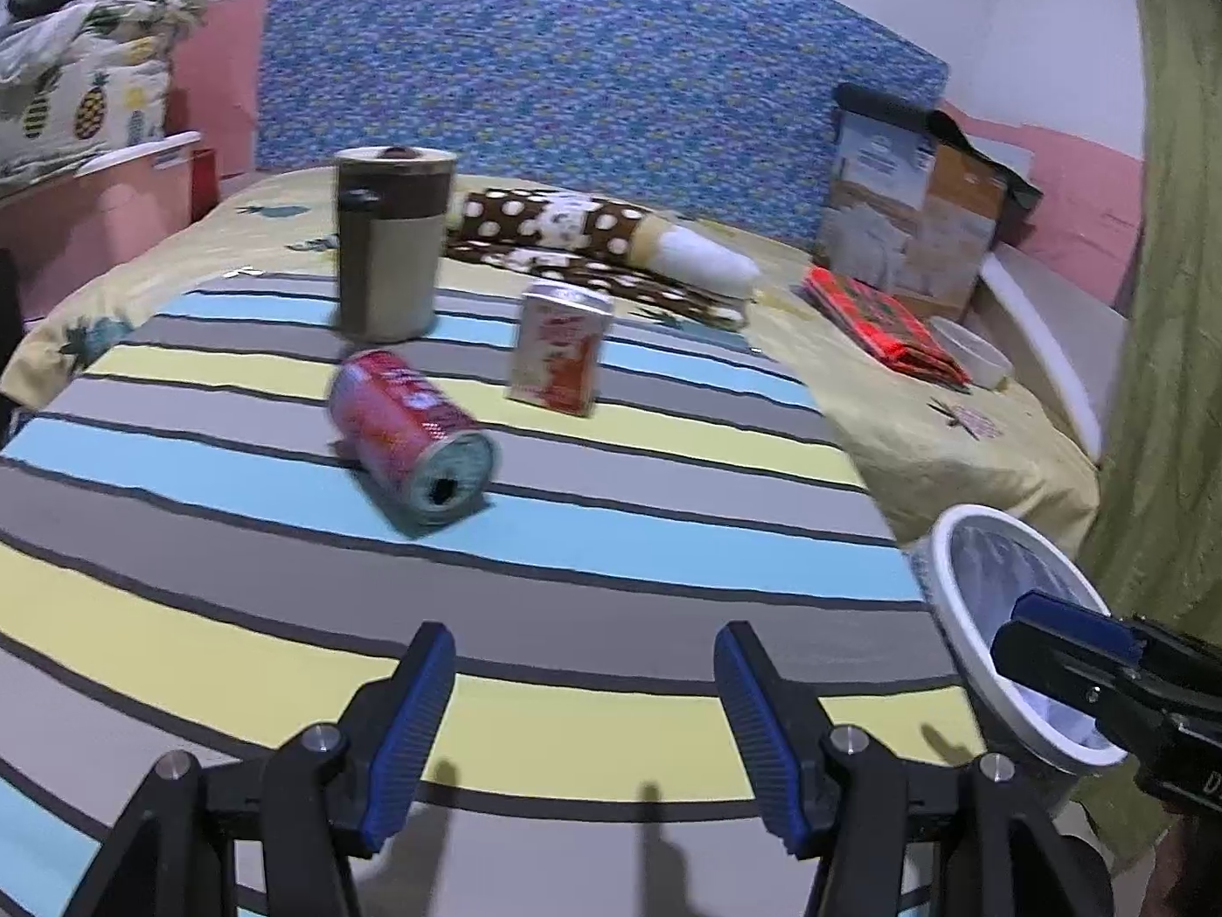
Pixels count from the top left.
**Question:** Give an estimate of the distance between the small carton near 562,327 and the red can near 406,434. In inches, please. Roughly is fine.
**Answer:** About 5 inches

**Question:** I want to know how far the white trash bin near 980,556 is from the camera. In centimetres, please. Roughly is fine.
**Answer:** About 37 centimetres

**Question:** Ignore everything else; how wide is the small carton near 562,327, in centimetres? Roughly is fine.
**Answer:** About 5 centimetres

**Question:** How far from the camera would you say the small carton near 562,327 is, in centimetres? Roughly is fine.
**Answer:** About 30 centimetres

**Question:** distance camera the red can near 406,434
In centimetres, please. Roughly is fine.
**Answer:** About 21 centimetres

